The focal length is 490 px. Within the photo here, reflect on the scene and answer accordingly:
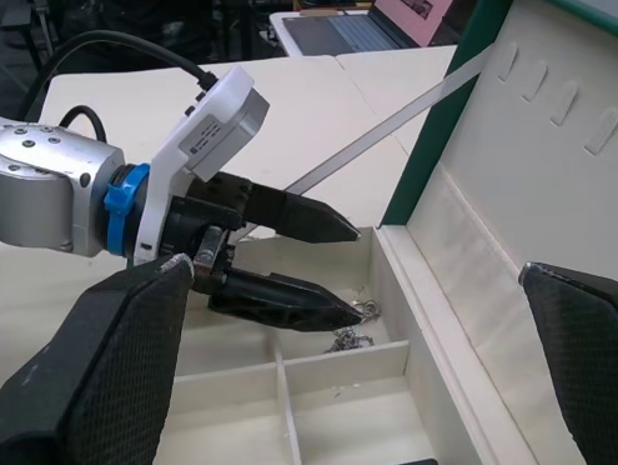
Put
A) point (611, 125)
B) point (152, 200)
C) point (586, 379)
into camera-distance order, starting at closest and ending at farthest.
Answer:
point (586, 379)
point (611, 125)
point (152, 200)

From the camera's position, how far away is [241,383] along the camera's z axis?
0.912ft

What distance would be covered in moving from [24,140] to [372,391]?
0.23m

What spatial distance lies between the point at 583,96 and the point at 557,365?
155 mm

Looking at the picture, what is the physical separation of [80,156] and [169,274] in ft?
0.59

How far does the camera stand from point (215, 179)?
0.26 m

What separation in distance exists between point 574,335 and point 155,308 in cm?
7.2

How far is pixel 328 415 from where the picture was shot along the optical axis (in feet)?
0.94

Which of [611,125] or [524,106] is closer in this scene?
[611,125]

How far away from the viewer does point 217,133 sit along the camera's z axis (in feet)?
0.69

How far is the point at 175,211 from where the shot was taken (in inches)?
9.28

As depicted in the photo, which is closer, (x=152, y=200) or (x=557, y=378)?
(x=557, y=378)

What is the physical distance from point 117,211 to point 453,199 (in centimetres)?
18.5

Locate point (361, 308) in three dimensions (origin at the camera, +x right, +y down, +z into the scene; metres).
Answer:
(0.037, 0.053, 0.344)

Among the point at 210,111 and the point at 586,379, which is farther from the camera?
the point at 210,111

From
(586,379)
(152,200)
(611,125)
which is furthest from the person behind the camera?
(152,200)

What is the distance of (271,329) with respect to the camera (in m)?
0.33

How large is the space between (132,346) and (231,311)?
0.577 ft

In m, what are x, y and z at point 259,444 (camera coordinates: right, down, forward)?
(-0.028, 0.119, 0.274)

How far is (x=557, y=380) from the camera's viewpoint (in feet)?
0.29

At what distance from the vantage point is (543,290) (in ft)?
0.31

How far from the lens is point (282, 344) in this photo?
0.32 m

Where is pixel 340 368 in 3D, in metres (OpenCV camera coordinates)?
(0.018, 0.080, 0.287)
